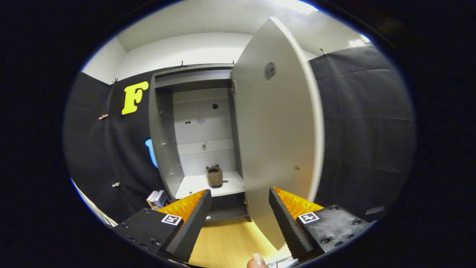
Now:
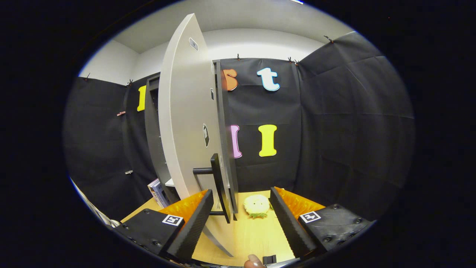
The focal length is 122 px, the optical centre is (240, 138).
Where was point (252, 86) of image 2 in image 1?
hidden
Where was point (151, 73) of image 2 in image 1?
[141, 72]
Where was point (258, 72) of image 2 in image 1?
hidden
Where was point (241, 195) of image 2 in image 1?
hidden
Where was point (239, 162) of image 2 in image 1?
hidden
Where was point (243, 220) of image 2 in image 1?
hidden
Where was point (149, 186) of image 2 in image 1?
[149, 200]
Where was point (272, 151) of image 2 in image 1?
hidden
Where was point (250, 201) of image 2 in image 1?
hidden
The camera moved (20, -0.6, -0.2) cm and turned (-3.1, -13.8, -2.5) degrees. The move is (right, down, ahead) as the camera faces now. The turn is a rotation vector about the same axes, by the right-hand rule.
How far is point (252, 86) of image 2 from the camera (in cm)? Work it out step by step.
Same point in image 1: hidden, so can't triangulate
Depth ≈ 93.1 cm
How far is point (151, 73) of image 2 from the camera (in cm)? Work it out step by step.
Same point in image 1: (141, 72)
Lens distortion: too large to triangulate
Depth ≈ 83.6 cm
